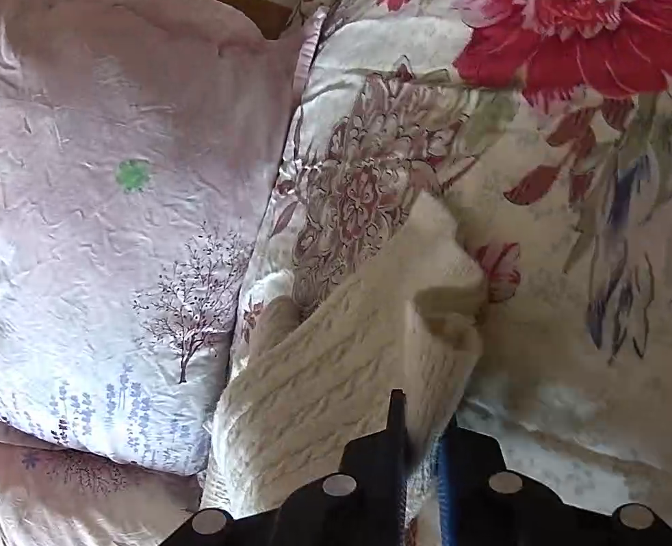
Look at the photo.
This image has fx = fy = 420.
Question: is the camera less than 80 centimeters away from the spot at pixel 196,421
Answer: Yes.

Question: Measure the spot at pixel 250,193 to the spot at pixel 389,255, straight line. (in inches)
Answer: 7.5 inches.

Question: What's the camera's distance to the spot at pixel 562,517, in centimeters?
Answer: 5.6 centimeters.

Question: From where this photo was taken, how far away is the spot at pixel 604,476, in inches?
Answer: 2.8 inches.

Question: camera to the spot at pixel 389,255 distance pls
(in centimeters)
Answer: 15.3 centimeters.

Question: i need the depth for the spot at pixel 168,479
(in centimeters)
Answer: 40.3 centimeters.

